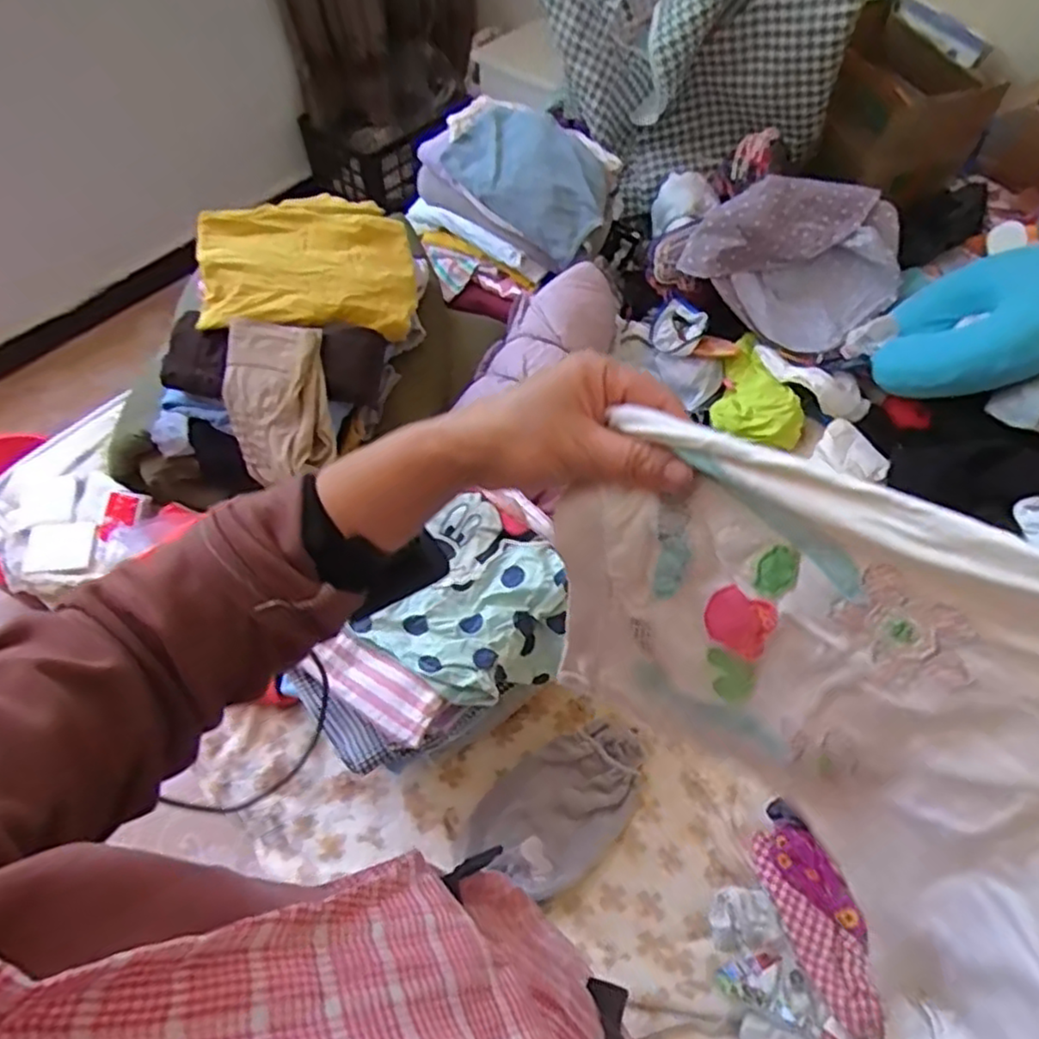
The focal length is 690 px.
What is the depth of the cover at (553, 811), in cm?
81.5
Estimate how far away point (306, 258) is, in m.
0.919
